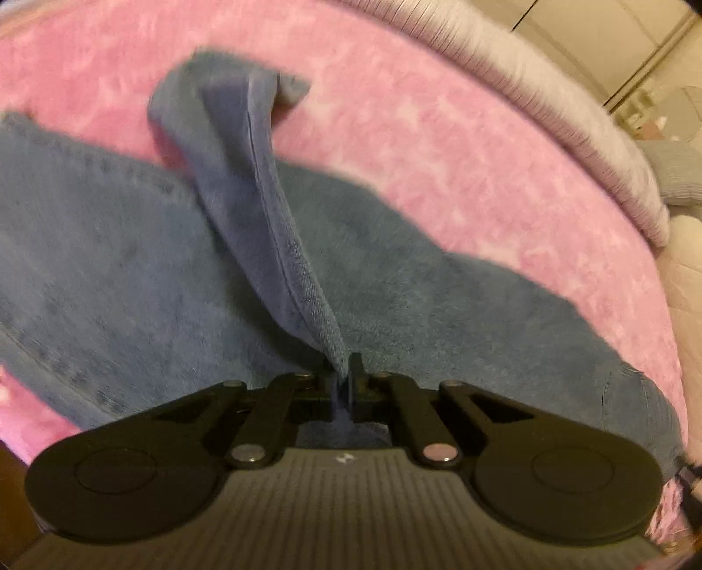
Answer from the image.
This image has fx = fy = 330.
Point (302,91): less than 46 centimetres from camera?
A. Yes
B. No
A

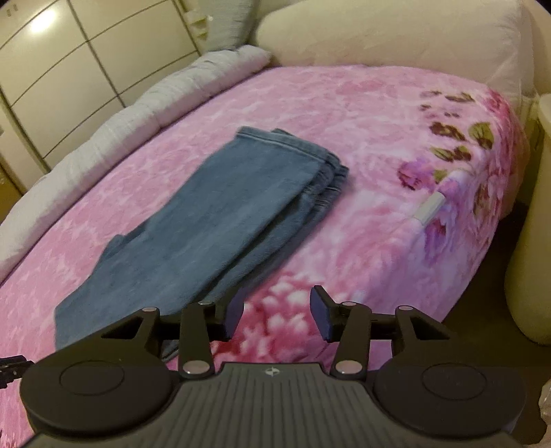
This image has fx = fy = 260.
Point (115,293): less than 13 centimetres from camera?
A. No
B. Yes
A

